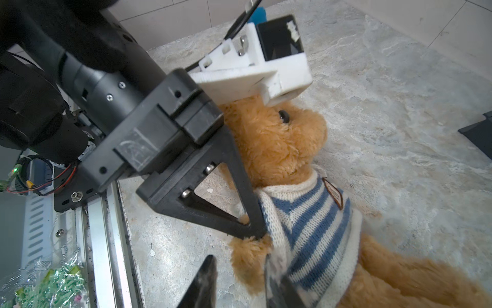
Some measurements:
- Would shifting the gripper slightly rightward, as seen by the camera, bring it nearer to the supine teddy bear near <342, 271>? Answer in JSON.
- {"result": "yes"}
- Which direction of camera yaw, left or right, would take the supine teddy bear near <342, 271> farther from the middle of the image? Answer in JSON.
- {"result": "left"}
